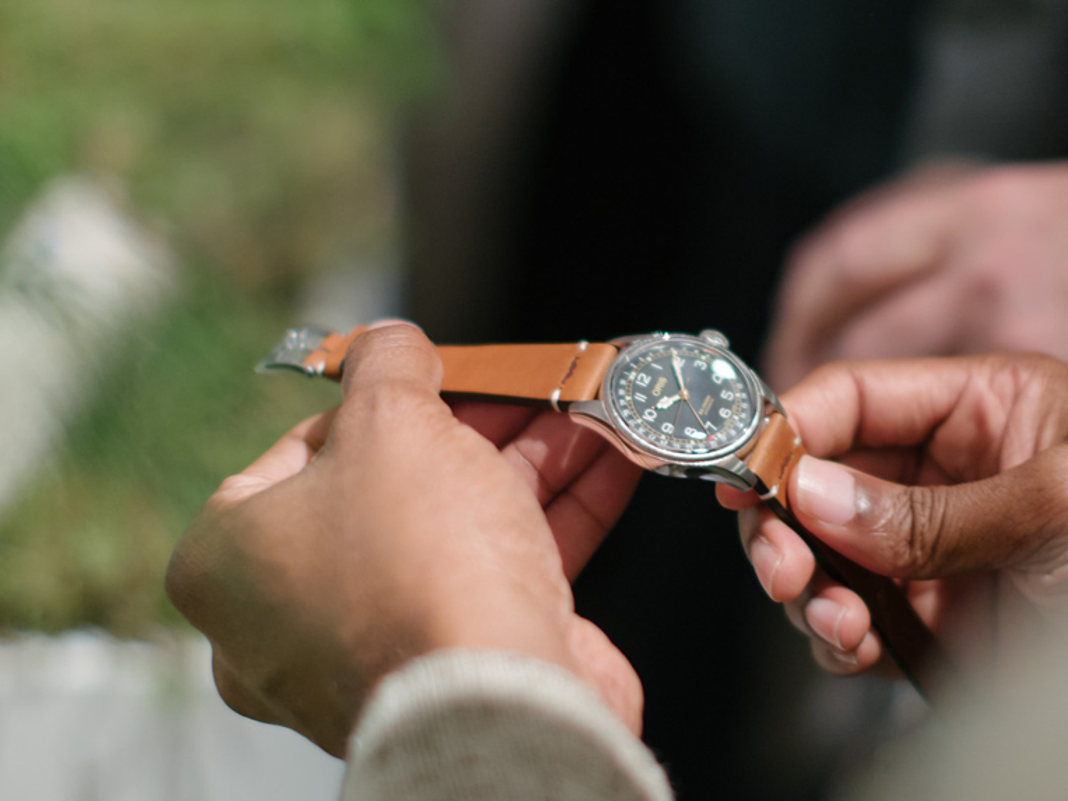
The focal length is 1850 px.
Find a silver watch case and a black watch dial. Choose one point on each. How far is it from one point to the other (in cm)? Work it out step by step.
Silver watch case: pixel (654, 460), depth ~ 44.3 cm
Black watch dial: pixel (684, 399), depth ~ 45.6 cm
Difference in the image plane ~ 1.7 cm
Depth difference = 45.6 - 44.3 = 1.3 cm
Distance = sqrt(difference in the image plane**2 + depth difference**2) = sqrt(1.7**2 + 1.3**2) = 2.1 cm
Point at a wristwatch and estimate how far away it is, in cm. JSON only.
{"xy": [659, 428], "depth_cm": 44.9}
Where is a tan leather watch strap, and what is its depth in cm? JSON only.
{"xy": [496, 369], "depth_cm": 45.3}
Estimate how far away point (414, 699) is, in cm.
36.5
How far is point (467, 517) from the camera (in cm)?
40.8
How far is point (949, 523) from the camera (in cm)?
44.2
